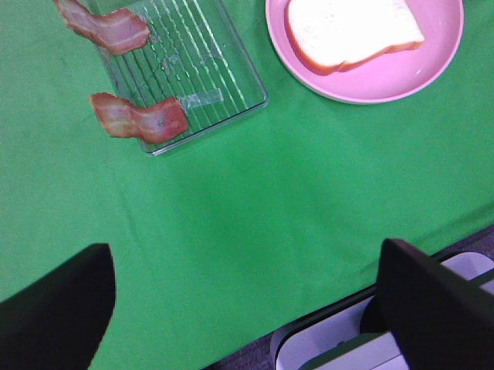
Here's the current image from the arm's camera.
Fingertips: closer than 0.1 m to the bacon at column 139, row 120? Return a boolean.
false

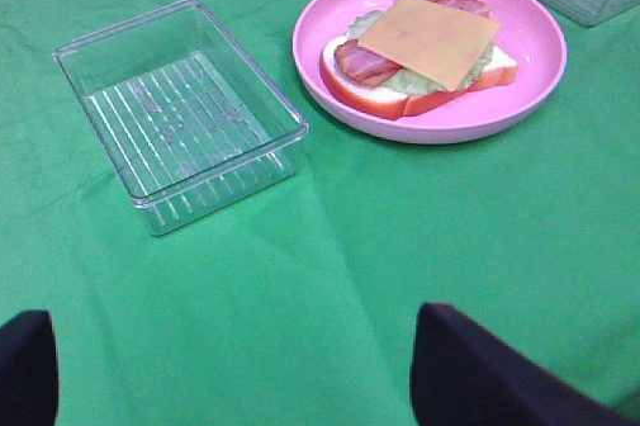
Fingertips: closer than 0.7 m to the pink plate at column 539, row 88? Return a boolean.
true

